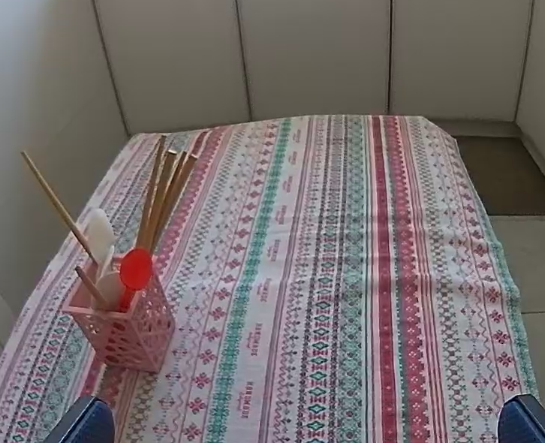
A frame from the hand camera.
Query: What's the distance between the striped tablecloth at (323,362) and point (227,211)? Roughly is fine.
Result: About 29 centimeters.
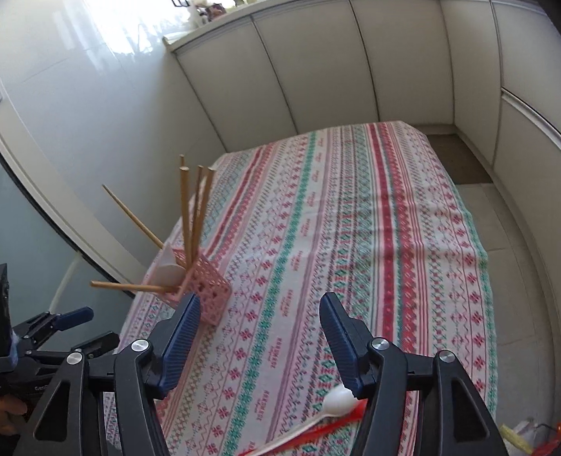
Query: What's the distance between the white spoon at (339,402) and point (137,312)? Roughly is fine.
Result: About 39 centimeters.
